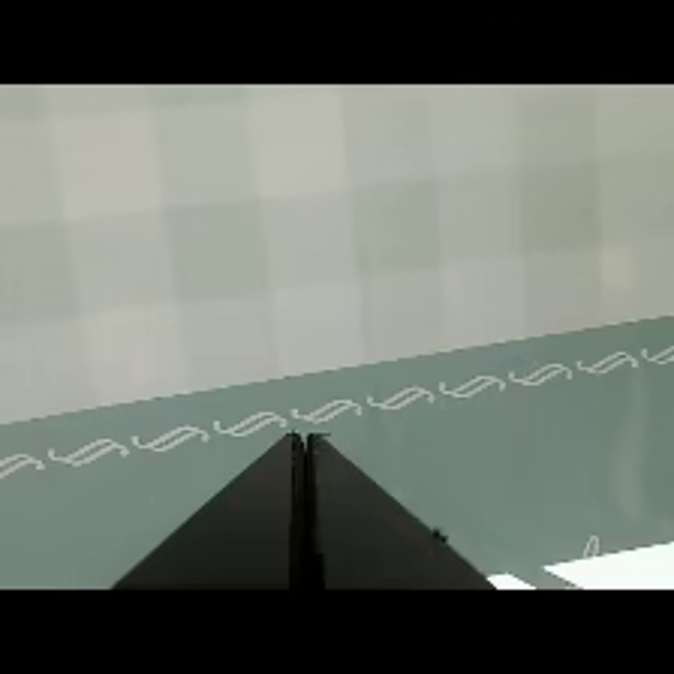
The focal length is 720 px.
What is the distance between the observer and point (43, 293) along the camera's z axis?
290 mm

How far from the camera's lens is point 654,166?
1.106ft

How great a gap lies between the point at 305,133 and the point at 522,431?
0.567 ft

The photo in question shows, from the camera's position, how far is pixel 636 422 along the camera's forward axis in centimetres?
36.0

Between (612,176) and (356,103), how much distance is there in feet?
0.414

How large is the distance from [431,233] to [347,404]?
0.280 ft

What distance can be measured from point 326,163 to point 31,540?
0.666 ft

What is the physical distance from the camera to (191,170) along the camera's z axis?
0.293 meters

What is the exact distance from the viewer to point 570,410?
352 millimetres

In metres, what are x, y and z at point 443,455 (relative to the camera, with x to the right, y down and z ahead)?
(0.061, 0.051, 0.342)

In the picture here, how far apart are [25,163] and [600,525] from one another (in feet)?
1.033

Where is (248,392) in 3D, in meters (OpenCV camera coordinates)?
(-0.029, 0.019, 0.317)

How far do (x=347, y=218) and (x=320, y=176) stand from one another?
0.84 inches

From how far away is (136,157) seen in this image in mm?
287

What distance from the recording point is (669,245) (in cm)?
34.6

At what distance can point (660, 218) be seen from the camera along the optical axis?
343 millimetres

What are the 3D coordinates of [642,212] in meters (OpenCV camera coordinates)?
(0.155, -0.064, 0.340)

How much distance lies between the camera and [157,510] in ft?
1.043
